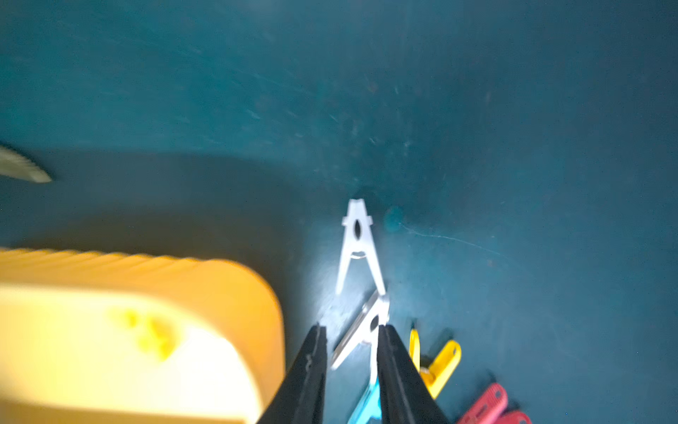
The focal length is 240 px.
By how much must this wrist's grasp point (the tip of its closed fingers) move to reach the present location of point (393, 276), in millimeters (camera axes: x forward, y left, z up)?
(57, -30, 11)

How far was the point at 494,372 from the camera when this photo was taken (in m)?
0.157

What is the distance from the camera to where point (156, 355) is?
163mm

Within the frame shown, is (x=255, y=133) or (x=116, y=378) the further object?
(x=116, y=378)

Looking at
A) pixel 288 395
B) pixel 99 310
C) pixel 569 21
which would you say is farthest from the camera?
pixel 99 310

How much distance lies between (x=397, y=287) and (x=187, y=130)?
0.160 m

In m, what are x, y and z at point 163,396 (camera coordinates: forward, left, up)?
(0.168, 0.125, -0.123)

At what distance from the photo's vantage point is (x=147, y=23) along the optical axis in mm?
138

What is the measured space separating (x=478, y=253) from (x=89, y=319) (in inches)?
10.24

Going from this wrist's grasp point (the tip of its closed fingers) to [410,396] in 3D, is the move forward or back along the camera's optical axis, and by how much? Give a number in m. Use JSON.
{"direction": "back", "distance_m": 0.033}

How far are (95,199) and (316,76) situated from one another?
16.0cm

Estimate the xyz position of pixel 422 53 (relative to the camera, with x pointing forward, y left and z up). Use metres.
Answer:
(0.134, -0.047, 0.082)

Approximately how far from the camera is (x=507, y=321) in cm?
15.2

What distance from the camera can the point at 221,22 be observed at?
0.448 ft

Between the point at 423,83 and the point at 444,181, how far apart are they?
2.12 inches

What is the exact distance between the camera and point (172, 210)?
6.00 inches

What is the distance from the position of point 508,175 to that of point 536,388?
134mm

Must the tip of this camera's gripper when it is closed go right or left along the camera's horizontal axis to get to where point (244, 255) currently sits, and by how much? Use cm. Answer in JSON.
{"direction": "left", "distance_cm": 6.6}

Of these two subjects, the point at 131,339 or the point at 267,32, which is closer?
the point at 267,32

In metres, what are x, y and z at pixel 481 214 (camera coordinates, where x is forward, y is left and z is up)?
(0.144, -0.086, -0.002)

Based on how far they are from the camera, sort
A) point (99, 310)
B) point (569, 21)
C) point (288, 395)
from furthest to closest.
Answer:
point (99, 310) > point (569, 21) > point (288, 395)

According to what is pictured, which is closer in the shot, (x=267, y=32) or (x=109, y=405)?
(x=267, y=32)

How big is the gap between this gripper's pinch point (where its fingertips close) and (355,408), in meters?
0.105

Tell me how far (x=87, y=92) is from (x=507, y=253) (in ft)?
0.902

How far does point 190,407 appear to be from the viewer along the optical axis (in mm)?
168

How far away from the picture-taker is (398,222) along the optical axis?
0.147m

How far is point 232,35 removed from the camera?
13.7 centimetres
